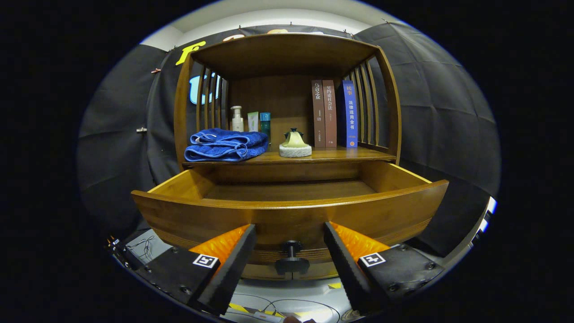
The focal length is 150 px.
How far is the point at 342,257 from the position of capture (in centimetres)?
7.6

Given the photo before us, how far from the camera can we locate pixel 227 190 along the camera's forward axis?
407 millimetres

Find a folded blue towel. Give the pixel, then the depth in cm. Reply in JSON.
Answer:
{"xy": [225, 145], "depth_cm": 29.3}

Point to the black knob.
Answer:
(291, 258)

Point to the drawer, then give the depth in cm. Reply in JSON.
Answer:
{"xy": [287, 211], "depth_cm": 13.8}

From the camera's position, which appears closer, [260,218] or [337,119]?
[260,218]

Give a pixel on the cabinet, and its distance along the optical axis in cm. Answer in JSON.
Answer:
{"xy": [179, 112], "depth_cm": 25.7}

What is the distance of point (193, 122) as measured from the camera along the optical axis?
2.736 feet

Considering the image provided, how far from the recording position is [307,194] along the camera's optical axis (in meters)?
0.38

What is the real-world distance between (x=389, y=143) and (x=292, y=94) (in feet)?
1.51

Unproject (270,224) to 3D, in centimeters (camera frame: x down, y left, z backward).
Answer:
(6.8, 2.1, -14.2)

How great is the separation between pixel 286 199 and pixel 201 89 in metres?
0.46

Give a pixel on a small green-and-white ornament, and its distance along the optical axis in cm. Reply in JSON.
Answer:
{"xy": [295, 145], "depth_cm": 31.4}

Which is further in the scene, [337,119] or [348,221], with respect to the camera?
[337,119]

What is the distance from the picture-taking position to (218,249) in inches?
3.24

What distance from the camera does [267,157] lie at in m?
0.33

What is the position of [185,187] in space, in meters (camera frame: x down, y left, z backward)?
(0.053, 0.248, -0.281)

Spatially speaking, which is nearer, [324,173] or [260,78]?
[324,173]

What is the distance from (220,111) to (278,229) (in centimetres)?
54.5

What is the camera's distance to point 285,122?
0.61 meters

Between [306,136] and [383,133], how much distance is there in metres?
0.61

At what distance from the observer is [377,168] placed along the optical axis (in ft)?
1.17
